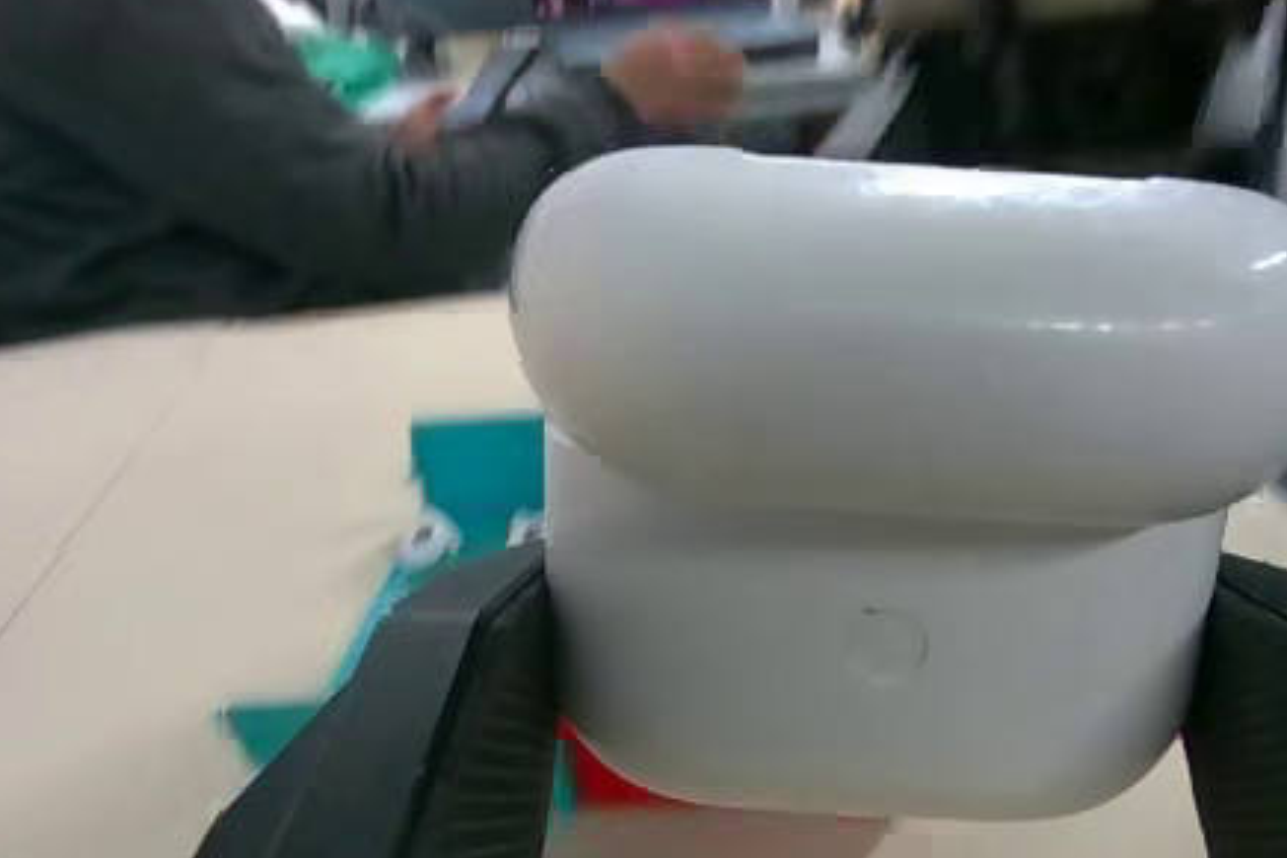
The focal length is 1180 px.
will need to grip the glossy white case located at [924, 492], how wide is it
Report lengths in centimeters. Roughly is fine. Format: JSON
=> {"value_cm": 5}
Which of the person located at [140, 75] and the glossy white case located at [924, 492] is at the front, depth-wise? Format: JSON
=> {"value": "glossy white case"}
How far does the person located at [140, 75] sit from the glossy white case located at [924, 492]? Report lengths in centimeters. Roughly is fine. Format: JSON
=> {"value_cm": 94}
